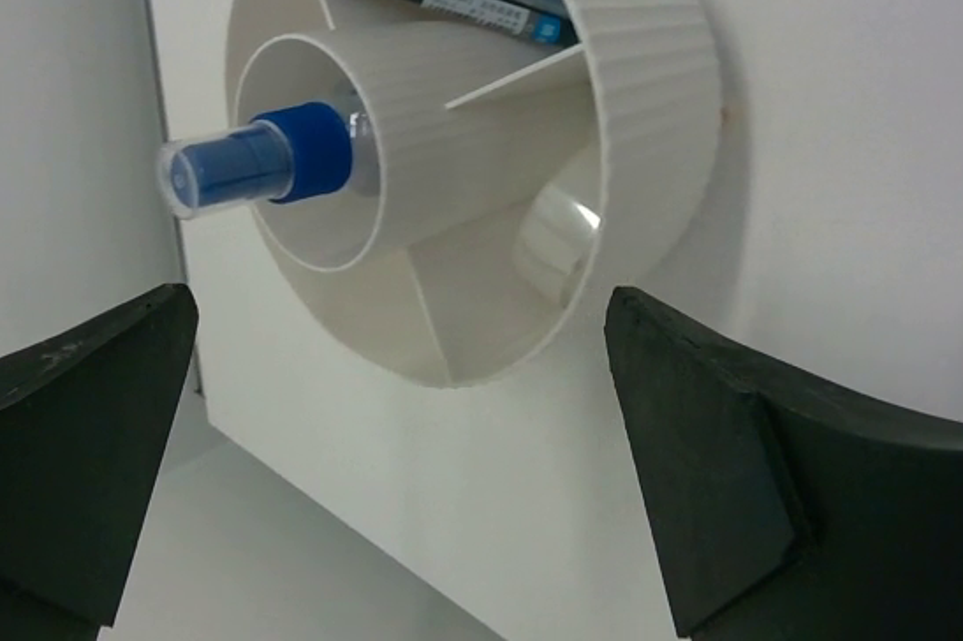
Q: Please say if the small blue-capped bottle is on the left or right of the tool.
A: left
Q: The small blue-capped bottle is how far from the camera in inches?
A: about 6.0 inches
